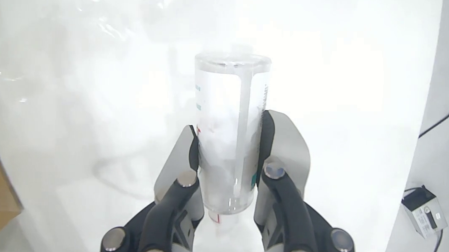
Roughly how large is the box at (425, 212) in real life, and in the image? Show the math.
Physical size ≈ 21.6 cm
Endpoints: (413, 190), (436, 232)
Size in pixels = sqrt((436 - 413)^2 + (232 - 190)^2) = 48 px
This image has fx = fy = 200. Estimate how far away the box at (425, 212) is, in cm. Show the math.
Depth = focal length * physical size / size in pixels = 200 * 21.6 / 48 = 90.0 cm
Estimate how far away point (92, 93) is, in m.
0.168
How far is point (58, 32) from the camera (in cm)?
15.1
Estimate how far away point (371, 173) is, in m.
0.185
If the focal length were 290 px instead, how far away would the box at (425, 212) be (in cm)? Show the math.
Depth = focal length * physical size / size in pixels = 290 * 21.6 / 48 = 130.5 cm
